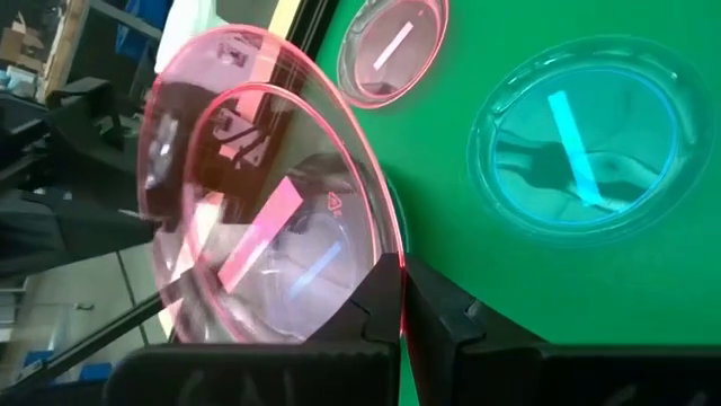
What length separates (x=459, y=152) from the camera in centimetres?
34.6

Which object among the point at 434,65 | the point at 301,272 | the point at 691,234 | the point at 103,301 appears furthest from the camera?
the point at 103,301

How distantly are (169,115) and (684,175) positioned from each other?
0.301 metres

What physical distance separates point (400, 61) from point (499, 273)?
0.814 ft

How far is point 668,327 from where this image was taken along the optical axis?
0.720 ft

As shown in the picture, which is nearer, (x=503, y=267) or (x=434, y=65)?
(x=503, y=267)

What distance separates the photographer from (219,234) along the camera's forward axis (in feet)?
0.603

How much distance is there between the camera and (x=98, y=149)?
214 mm

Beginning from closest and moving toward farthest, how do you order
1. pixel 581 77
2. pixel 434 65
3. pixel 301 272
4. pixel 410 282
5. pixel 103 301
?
pixel 410 282 < pixel 301 272 < pixel 581 77 < pixel 434 65 < pixel 103 301

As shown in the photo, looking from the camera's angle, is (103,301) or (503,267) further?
(103,301)

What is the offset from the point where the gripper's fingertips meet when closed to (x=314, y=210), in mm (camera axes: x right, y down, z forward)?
(-30, -16, 46)

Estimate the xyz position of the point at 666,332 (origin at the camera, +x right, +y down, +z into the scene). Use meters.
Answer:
(0.185, 0.077, 0.220)

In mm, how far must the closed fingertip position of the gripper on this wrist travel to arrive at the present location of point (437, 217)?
247

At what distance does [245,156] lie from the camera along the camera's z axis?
6.73 inches

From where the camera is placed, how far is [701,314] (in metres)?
0.211

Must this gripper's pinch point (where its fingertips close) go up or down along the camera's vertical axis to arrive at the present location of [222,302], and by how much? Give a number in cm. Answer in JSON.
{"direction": "down", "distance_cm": 3.0}

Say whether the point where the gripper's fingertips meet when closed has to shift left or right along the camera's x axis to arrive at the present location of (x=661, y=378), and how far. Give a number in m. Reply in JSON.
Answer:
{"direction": "right", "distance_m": 0.019}

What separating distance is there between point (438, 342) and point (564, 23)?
0.325 m

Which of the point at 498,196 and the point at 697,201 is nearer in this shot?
the point at 697,201

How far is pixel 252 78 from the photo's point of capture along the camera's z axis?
0.495 feet

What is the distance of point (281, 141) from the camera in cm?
15.9

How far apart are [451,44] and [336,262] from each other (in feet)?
0.993

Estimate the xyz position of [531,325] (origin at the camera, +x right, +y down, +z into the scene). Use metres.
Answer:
(0.127, 0.090, 0.272)

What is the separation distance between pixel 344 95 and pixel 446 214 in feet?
0.690

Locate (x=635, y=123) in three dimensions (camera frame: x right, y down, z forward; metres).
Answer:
(0.191, -0.057, 0.251)

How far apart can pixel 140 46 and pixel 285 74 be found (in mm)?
3156

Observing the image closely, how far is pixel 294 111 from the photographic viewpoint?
0.147 metres
